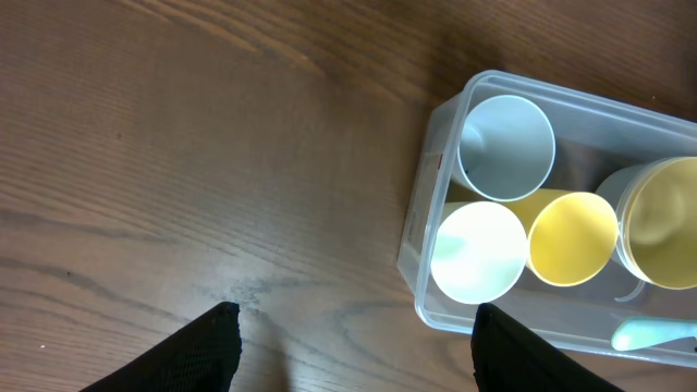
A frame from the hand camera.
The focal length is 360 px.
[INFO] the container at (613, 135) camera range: 31.1 centimetres
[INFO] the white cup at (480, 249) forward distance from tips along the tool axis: 15.0 centimetres
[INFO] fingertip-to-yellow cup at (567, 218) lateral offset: Right 17.1 centimetres
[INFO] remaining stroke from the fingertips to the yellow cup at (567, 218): 17.4 centimetres
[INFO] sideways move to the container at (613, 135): Right 23.1 centimetres
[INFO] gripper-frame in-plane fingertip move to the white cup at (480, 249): Right 9.6 centimetres / down 8.1 centimetres
